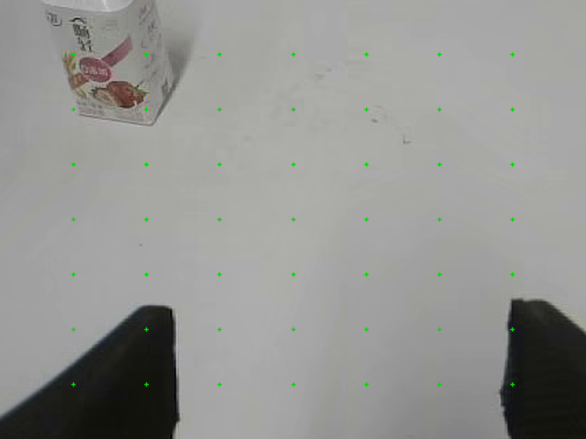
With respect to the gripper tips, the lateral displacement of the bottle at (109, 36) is 5.3 in left.
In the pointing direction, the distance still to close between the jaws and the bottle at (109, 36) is 12.6 in.
